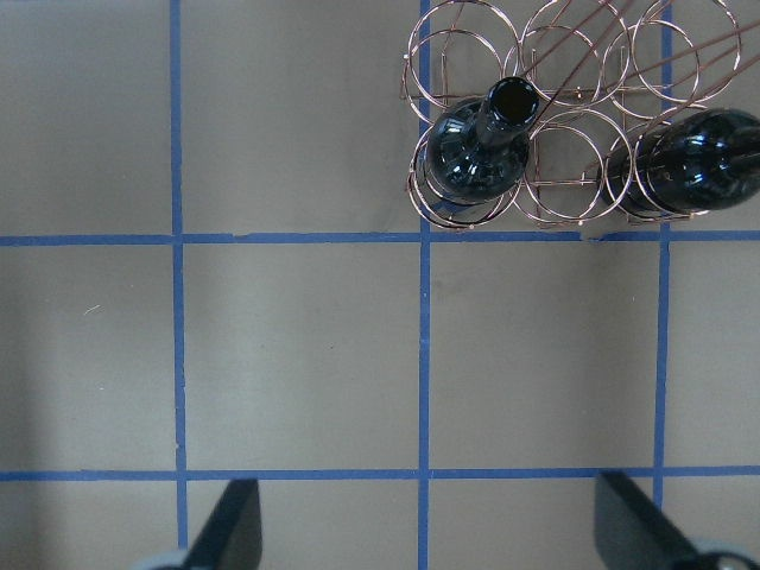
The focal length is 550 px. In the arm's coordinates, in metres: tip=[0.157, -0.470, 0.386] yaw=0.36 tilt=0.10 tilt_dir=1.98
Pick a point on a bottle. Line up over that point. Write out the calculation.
Bottle: pixel (697, 165)
Going straight down, the gripper lands at: (398, 344)
Error right in the image ≈ 0.206 m
Error up in the image ≈ 0.138 m
Image right, in the arm's axes = (cos(yaw), sin(yaw)) = (cos(0.36), sin(0.36)) = (0.936, 0.352)
Image up, in the arm's axes = (-sin(yaw), cos(yaw)) = (-0.352, 0.936)
Move = error right · image right + error up · image up = 0.206 · (0.936, 0.352) + 0.138 · (-0.352, 0.936) = (0.144, 0.202) m
New position = tip + move = (0.157, -0.470) + (0.144, 0.202) = (0.301, -0.268) m
Length of the move = √(0.144² + 0.202²) = 0.248 m
Already lined up (within 0.02 m)? 0.248 ≥ 0.02, so no
